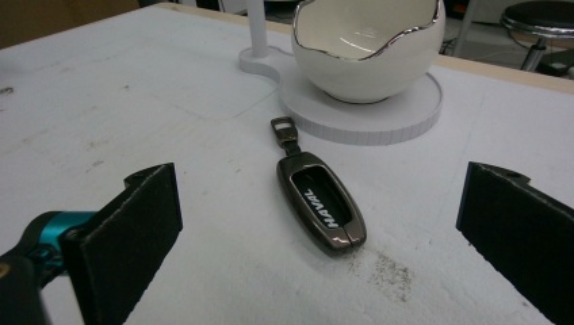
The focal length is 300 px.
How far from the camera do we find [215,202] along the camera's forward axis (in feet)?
0.711

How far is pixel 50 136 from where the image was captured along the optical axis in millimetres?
290

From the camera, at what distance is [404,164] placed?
24.1cm

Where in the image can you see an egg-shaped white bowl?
(368, 52)

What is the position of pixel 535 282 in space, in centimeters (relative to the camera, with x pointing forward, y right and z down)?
(7.2, 6.2, 3.0)

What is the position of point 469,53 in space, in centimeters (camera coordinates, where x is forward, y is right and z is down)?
(189.9, 118.7, -70.7)

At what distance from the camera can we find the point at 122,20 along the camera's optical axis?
0.585m

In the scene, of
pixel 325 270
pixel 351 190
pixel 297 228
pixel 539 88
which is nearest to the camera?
pixel 325 270

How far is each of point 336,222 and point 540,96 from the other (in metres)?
0.286

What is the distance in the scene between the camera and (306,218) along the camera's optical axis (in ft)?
0.609

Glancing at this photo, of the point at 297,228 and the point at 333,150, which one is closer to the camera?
the point at 297,228

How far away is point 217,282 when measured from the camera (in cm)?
17.0

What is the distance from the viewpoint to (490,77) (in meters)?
0.344

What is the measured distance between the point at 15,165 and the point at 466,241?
1.195 ft

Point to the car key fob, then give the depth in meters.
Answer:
[321, 201], 0.200 meters

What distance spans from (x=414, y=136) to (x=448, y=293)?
0.144 m

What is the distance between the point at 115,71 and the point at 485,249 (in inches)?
17.96

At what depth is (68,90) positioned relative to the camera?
365mm
